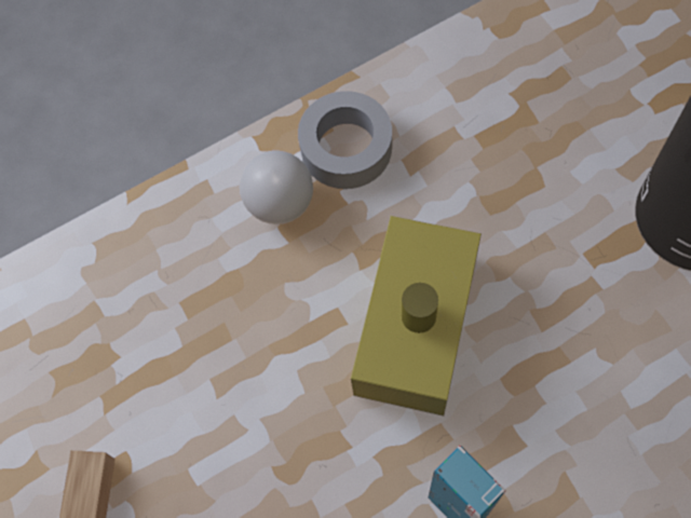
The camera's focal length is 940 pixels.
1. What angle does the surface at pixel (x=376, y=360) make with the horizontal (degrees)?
around 0°
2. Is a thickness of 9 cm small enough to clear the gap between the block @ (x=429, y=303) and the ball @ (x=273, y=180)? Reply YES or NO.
NO
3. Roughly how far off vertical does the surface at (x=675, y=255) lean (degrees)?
around 0°
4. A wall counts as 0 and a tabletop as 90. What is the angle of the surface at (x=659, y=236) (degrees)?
around 0°
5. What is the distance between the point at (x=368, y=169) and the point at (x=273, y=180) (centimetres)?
around 6 cm
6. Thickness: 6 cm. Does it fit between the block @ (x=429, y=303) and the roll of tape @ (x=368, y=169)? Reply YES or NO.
NO
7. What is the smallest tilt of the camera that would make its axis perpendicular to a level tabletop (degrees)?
around 22°
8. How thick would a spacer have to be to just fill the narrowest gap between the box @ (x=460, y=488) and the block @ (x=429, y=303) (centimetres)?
around 3 cm
